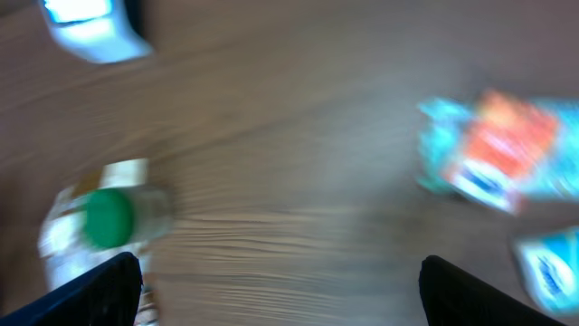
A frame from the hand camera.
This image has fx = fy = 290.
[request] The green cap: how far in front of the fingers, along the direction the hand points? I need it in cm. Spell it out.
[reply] Seventeen centimetres.
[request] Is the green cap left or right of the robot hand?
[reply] Left.
